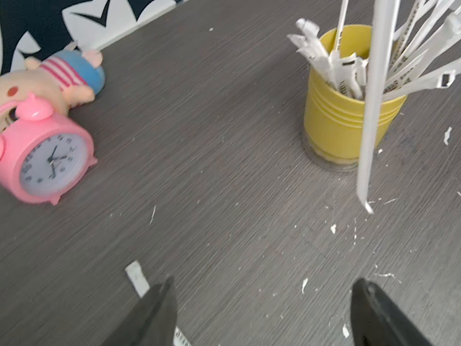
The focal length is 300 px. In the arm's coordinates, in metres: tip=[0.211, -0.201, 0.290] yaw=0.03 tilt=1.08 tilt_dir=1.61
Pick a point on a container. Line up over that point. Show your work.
Container: pixel (334, 112)
Going straight down, the gripper lands at: (264, 339)
Offset right in the picture ≈ 0.081 m
Offset up in the picture ≈ 0.195 m
Picture right, in the arm's axes = (cos(yaw), sin(yaw)) = (cos(0.03), sin(0.03)) = (1.000, 0.030)
Picture up, in the arm's axes = (-sin(yaw), cos(yaw)) = (-0.030, 1.000)
Move = offset right × picture right + offset up × picture up = 0.081 × (1.000, 0.030) + 0.195 × (-0.030, 1.000) = (0.075, 0.197) m
New position = tip + move = (0.211, -0.201) + (0.075, 0.197) = (0.286, -0.004) m
Length of the move = √(0.075² + 0.197²) = 0.211 m
Lined up before moving (within 0.02 m)? 0.211 ≥ 0.02, so no
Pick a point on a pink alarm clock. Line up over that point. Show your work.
Pink alarm clock: pixel (38, 158)
Going straight down, the gripper lands at: (264, 339)
Offset right in the picture ≈ -0.271 m
Offset up in the picture ≈ 0.169 m
Picture right, in the arm's axes = (cos(yaw), sin(yaw)) = (cos(0.03), sin(0.03)) = (1.000, 0.030)
Picture up, in the arm's axes = (-sin(yaw), cos(yaw)) = (-0.030, 1.000)
Move = offset right × picture right + offset up × picture up = -0.271 × (1.000, 0.030) + 0.169 × (-0.030, 1.000) = (-0.276, 0.161) m
New position = tip + move = (0.211, -0.201) + (-0.276, 0.161) = (-0.065, -0.040) m
Length of the move = √((-0.276)² + 0.161²) = 0.320 m
Lined up before moving (within 0.02 m)? 0.320 ≥ 0.02, so no
